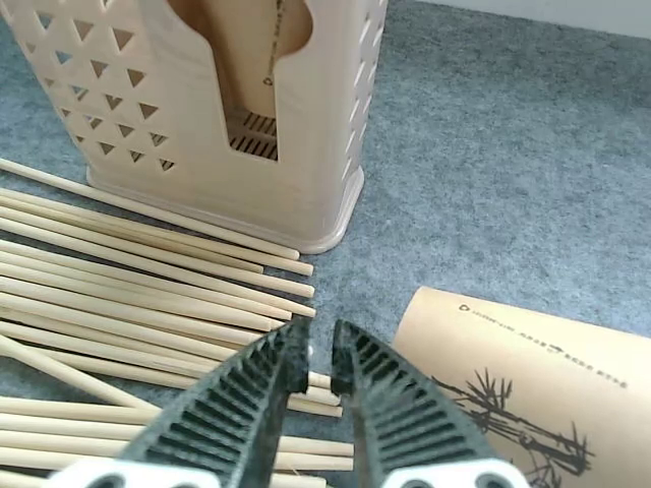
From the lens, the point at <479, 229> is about 0.245 m away.
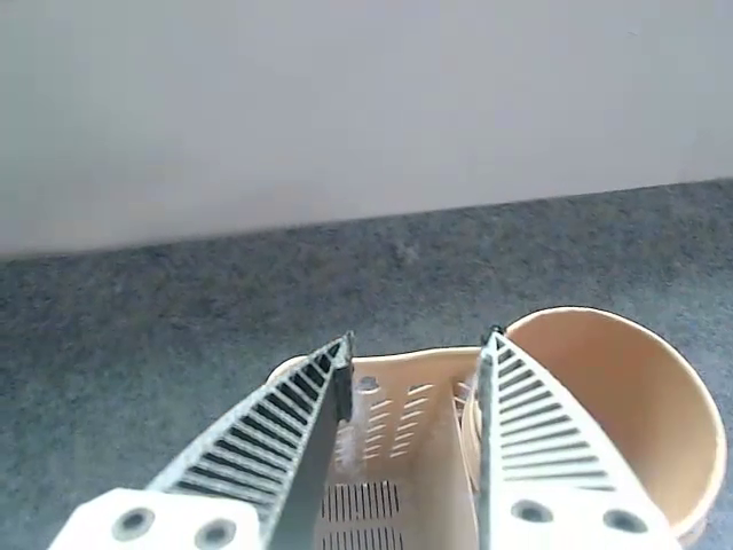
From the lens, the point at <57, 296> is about 0.383 m away.
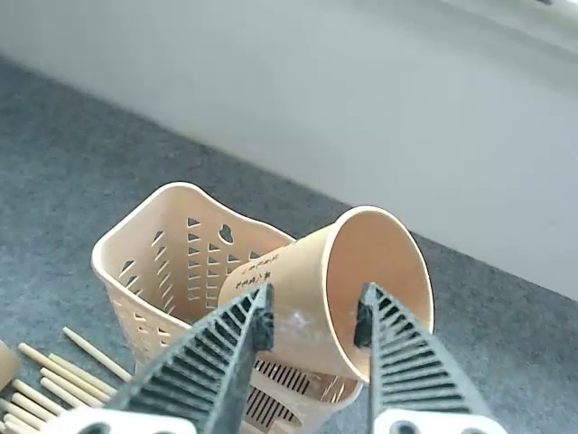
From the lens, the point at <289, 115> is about 0.431 m away.
